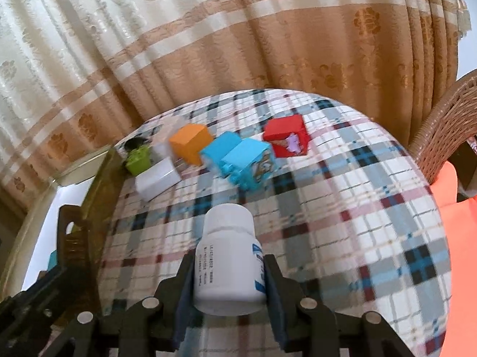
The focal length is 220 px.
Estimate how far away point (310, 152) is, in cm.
20.8
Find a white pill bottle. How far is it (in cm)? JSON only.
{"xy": [228, 258], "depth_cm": 9.9}
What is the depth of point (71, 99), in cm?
43.9
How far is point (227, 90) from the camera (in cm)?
41.8
